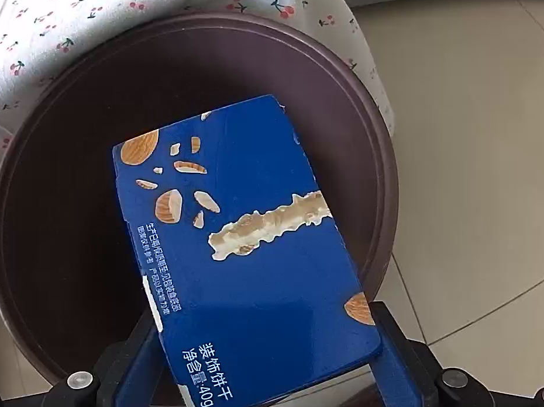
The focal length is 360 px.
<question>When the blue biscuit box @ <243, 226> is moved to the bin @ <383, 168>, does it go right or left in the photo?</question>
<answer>right</answer>
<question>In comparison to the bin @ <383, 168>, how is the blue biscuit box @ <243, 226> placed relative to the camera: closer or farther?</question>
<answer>closer</answer>
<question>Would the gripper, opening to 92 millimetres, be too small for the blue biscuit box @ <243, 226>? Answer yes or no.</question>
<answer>no</answer>
